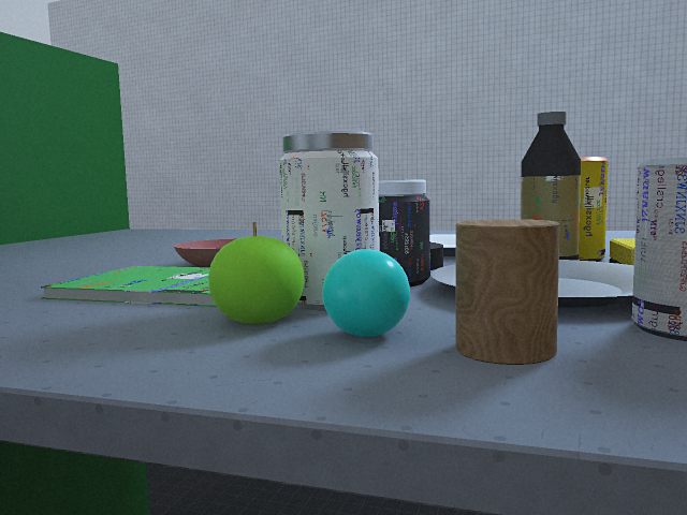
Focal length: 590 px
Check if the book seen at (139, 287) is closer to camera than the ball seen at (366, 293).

No.

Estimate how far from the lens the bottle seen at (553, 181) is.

Around 62.5 centimetres.

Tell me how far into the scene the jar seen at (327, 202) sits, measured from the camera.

Around 44.6 centimetres.

